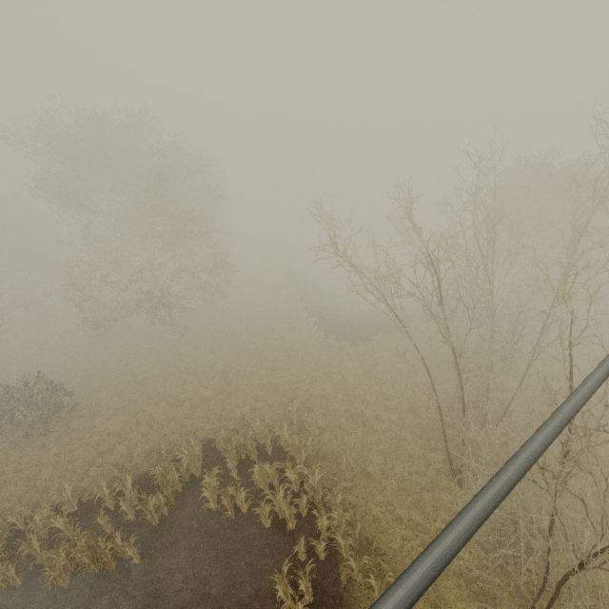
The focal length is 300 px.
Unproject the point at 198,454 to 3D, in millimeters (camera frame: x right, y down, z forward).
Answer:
(-5069, 7160, 14547)

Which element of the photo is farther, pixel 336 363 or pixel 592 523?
pixel 336 363

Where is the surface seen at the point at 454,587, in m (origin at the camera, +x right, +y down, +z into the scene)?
(4.67, 8.82, 9.48)

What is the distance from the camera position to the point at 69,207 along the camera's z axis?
2311 centimetres

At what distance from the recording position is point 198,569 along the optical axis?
10828mm

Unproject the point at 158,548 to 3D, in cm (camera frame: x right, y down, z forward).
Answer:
(-558, 932, 1163)

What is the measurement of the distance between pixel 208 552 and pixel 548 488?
11642 millimetres

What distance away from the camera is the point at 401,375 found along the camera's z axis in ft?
61.6

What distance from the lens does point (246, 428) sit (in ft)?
46.5

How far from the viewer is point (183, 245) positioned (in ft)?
82.8

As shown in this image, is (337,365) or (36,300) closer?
(337,365)

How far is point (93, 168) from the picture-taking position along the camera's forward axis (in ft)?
65.7

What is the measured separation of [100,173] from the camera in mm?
21688

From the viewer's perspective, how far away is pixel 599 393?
15.5 m

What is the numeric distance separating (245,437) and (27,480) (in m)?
11.3

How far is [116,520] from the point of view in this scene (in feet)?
42.1

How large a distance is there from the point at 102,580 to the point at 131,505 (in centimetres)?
235

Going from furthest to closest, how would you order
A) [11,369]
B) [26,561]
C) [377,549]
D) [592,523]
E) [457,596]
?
[11,369] → [26,561] → [377,549] → [457,596] → [592,523]

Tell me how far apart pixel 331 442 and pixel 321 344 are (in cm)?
897

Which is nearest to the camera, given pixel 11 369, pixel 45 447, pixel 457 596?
pixel 457 596

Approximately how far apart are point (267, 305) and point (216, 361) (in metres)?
9.98
